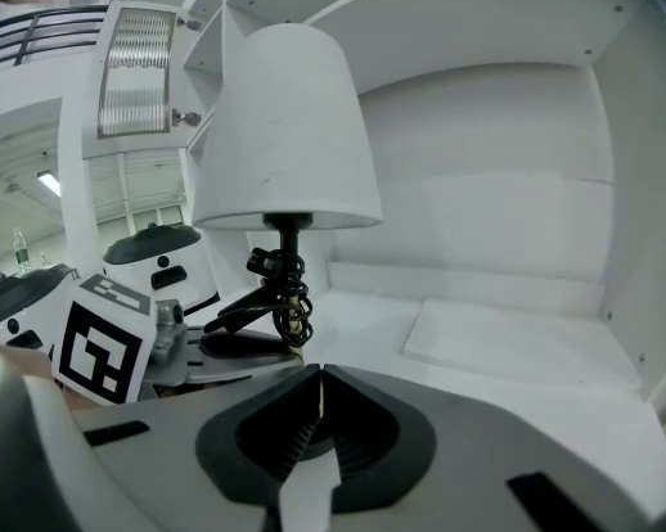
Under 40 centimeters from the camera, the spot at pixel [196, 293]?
nope
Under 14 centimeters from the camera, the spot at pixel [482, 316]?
nope
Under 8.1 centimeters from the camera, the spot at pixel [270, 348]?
nope
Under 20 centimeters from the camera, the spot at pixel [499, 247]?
nope
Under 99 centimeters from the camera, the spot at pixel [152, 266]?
yep
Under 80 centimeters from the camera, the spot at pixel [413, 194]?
yep
